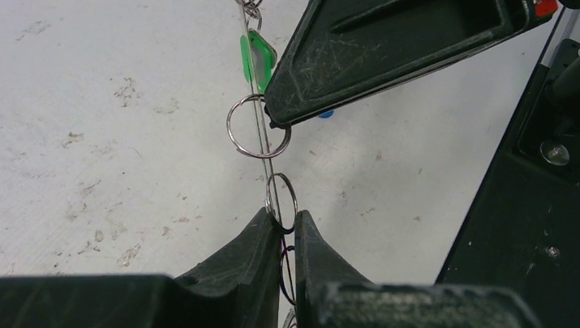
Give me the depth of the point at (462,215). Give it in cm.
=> About 32.4 cm.
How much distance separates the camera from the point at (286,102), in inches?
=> Close to 4.7 in.
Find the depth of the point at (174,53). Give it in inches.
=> It's roughly 15.6 in from the lens.
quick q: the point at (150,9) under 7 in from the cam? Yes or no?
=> no
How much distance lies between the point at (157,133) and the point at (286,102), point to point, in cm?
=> About 26.2 cm.
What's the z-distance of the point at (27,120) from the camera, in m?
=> Close to 0.347 m.
